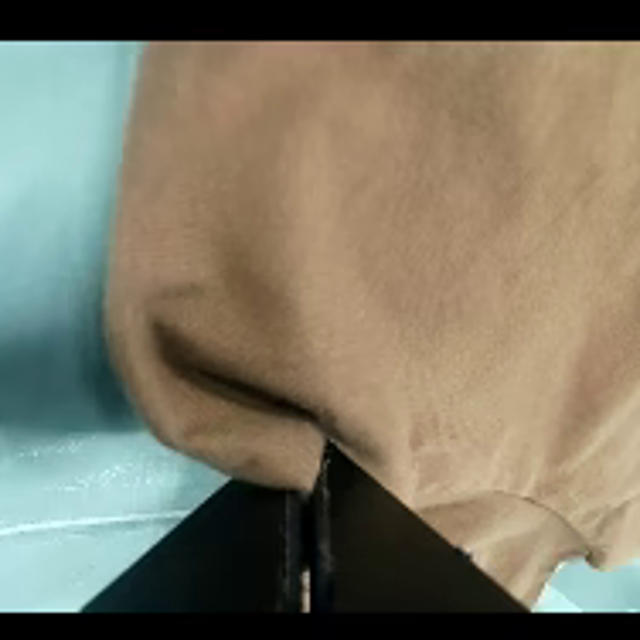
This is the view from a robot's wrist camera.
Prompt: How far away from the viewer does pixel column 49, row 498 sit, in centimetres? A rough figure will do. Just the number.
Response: 15

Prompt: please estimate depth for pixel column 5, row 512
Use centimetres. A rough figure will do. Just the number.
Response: 15

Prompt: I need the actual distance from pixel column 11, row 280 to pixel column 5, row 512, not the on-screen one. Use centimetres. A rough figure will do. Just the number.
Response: 5

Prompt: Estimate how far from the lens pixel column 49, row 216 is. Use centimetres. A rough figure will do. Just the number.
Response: 12

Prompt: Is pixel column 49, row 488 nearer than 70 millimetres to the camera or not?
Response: no

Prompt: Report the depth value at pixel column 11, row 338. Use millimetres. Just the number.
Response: 129

